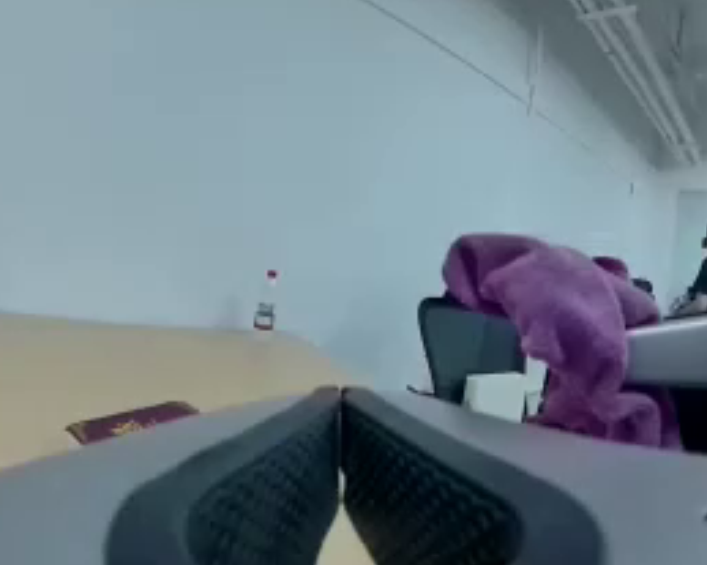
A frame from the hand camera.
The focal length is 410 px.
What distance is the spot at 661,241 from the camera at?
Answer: About 461.6 cm.
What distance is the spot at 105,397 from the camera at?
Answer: About 73.8 cm.
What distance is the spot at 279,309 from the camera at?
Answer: About 152.7 cm.
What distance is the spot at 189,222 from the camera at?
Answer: About 124.6 cm.
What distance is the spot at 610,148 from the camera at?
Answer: About 336.9 cm.
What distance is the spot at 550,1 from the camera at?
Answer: About 243.3 cm.
